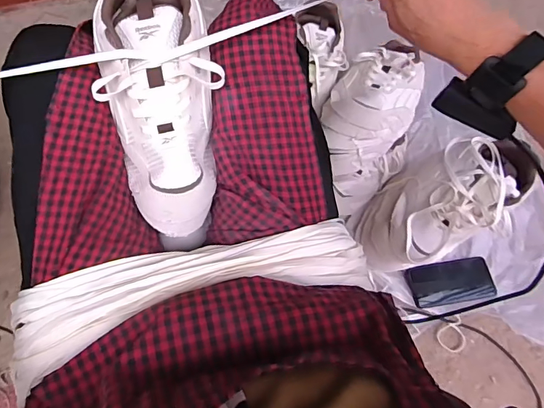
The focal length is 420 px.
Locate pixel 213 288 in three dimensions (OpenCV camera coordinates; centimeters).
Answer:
(-4.9, 6.9, 34.5)

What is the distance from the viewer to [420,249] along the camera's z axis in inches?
28.55

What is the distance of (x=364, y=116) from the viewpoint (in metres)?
0.73

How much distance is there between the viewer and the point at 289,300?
345mm

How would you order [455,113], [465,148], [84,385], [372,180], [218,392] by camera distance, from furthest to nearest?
[372,180], [465,148], [455,113], [84,385], [218,392]

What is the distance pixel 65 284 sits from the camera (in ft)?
1.21

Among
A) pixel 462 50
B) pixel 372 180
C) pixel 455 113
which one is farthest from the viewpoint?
pixel 372 180

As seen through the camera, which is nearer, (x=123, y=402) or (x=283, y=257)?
(x=123, y=402)

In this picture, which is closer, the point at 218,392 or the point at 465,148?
the point at 218,392

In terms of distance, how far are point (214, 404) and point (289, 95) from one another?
28.4 cm

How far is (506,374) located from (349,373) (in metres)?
0.68

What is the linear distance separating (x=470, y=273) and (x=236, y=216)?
594mm

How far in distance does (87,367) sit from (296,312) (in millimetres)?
168

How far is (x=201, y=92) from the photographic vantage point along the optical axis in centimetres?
40.1

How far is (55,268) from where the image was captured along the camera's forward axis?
36.9 cm

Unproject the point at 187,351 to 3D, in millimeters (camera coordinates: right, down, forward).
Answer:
(-64, 108, 311)

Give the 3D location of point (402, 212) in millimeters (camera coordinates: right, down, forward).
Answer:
(212, 11, 733)

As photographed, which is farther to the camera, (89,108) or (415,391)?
(89,108)

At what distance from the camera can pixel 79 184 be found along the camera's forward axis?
1.234ft

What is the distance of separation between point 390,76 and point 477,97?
0.41 meters

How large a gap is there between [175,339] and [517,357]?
2.492 feet

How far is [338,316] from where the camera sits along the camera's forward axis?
33.5 cm

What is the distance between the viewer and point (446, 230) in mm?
715
